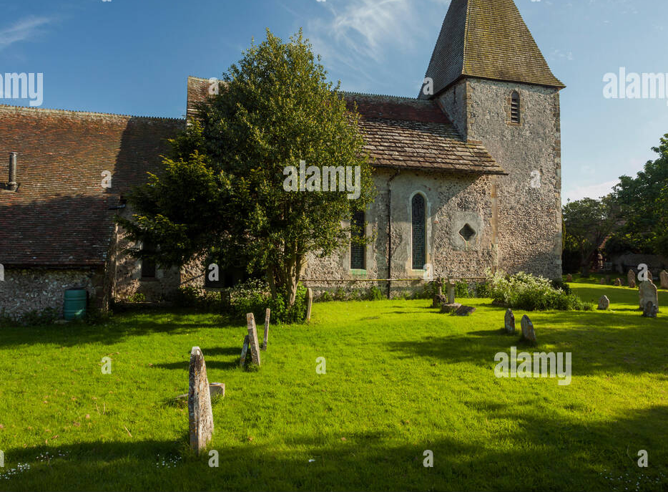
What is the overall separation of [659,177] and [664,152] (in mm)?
2979

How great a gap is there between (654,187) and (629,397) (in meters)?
41.9

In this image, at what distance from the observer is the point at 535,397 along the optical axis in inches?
324

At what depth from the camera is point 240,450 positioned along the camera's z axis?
596cm

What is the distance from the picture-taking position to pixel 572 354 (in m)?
10.9

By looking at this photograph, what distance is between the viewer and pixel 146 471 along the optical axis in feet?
17.8

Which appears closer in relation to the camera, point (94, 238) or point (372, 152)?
point (94, 238)

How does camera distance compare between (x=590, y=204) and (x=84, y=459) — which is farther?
(x=590, y=204)

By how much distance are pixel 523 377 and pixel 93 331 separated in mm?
12112

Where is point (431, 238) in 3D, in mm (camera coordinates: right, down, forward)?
(4515, -395, 20218)

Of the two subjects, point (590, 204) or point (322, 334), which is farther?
point (590, 204)

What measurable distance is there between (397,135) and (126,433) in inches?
700

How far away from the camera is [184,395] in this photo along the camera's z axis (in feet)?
25.6

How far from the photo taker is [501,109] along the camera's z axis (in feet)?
73.7

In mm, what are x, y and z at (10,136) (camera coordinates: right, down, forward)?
(-14688, -4988, 18810)

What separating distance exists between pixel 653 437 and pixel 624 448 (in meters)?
0.75

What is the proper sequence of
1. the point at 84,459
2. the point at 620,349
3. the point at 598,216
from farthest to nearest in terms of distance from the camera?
1. the point at 598,216
2. the point at 620,349
3. the point at 84,459

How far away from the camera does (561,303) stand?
1719 centimetres

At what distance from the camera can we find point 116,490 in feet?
16.3

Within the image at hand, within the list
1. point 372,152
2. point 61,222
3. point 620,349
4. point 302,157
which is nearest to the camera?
point 620,349

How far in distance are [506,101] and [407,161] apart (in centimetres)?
747

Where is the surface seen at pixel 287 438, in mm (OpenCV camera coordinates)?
(-679, 2726, 6383)

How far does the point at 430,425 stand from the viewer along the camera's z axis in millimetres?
6929
